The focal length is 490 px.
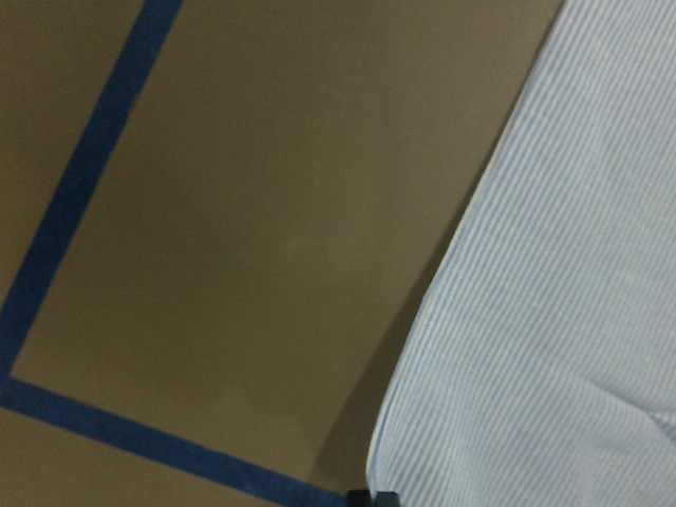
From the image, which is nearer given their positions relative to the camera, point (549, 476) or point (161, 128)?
point (161, 128)

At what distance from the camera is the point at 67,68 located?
14.3 centimetres

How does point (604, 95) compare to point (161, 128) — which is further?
point (604, 95)

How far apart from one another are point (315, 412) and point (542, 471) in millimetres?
86

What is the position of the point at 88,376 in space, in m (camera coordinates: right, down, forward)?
(-0.076, 0.037, 0.149)

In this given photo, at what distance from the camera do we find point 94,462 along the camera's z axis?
0.151 m

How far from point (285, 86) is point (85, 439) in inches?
4.93

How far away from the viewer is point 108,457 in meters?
0.152

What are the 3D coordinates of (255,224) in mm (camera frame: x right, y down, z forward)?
(-26, -10, 154)

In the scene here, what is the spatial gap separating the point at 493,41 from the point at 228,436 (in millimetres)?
155

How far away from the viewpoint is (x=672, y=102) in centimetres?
17.3

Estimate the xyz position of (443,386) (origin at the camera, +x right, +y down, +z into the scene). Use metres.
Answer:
(0.035, 0.044, 0.167)

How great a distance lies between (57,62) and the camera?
14.2cm

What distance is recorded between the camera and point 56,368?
0.484 ft

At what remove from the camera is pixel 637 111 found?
17.3cm

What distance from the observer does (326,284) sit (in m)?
0.159

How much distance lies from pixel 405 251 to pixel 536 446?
0.085 metres

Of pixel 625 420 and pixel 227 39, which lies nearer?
pixel 227 39

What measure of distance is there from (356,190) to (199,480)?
0.105 m

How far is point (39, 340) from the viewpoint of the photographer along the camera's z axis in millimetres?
146
